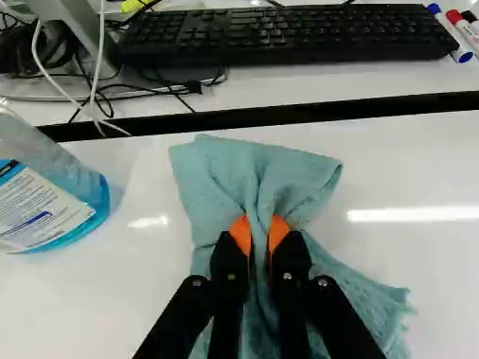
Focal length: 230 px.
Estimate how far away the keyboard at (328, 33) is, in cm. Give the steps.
Physical size: about 42.7 cm
Endpoints: (120, 41), (447, 30)
Apparent size = sqrt((447 - 120)^2 + (41 - 30)^2) = 327 px
Distance from the camera = focal length * physical size / apparent size = 230 * 42.7 / 327 = 30.0 cm
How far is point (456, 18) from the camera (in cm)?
30.7
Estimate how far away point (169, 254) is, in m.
0.208
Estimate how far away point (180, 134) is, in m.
0.274
